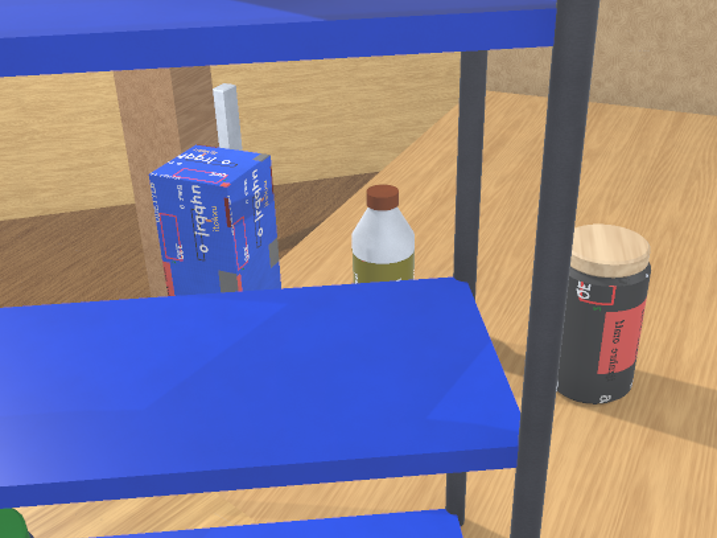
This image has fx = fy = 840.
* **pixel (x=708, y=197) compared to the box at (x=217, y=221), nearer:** box at (x=217, y=221)
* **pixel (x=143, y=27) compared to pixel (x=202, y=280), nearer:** pixel (x=143, y=27)
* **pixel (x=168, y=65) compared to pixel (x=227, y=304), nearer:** pixel (x=168, y=65)
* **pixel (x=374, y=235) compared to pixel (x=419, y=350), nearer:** pixel (x=419, y=350)
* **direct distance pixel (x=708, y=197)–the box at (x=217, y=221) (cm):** 68
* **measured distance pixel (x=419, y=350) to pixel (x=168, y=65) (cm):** 22
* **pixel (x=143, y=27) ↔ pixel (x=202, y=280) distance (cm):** 48
